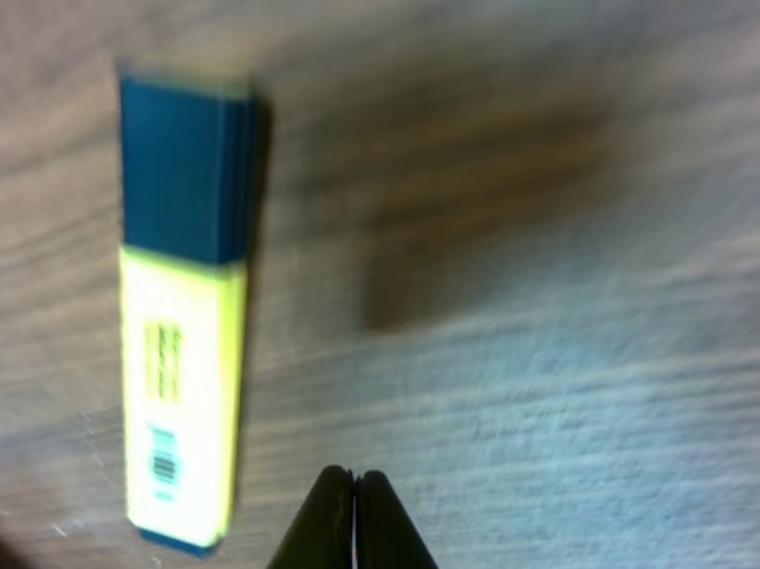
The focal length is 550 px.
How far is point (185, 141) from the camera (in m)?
0.097
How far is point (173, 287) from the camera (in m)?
0.107
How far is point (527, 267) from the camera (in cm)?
10.6
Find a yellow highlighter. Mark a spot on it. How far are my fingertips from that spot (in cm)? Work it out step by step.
Where the fingertips would meet: pixel (357, 500), depth ≈ 9.5 cm
Yellow highlighter: pixel (187, 118), depth ≈ 9.6 cm
Ahead = object depth - fingertip depth = 9.6 - 9.5 = 0.1 cm
Right of the fingertips ≈ -3.0 cm
Down from the fingertips ≈ -6.7 cm
Straight-line distance = √(ahead² + right² + down²) = √(0.1² + (-3.0)² + (-6.7)²) = 7.3 cm
